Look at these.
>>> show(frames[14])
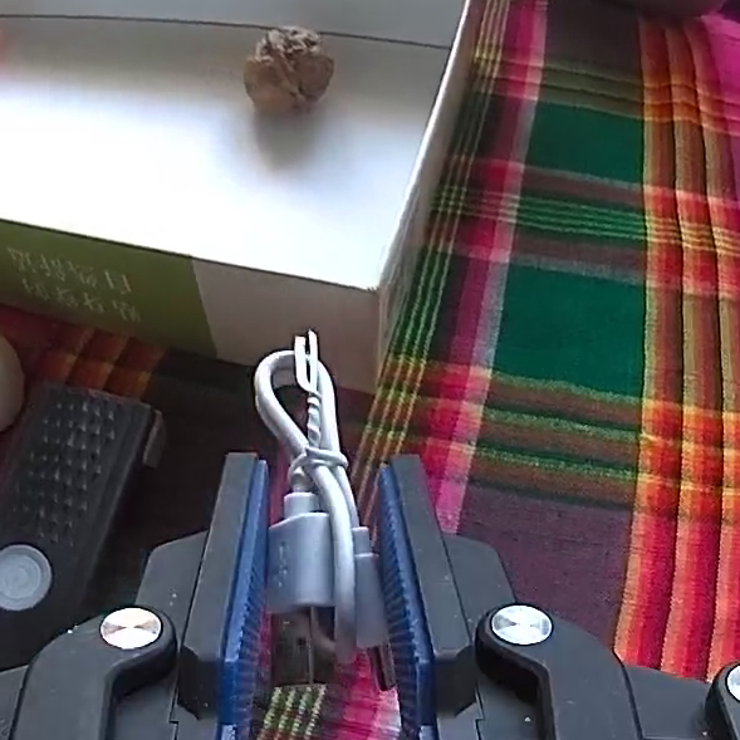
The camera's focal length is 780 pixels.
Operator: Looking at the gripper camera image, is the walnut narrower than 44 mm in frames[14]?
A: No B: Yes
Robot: B: Yes
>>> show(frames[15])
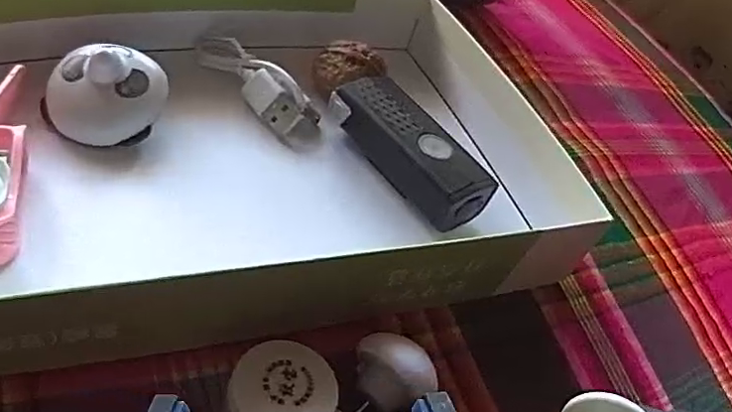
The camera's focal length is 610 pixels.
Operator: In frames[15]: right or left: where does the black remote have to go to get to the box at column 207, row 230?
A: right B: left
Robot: B: left
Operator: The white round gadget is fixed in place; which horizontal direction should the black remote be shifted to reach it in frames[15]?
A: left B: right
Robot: A: left
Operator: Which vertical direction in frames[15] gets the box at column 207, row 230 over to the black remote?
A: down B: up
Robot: B: up
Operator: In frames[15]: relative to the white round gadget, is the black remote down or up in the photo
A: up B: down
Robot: A: up
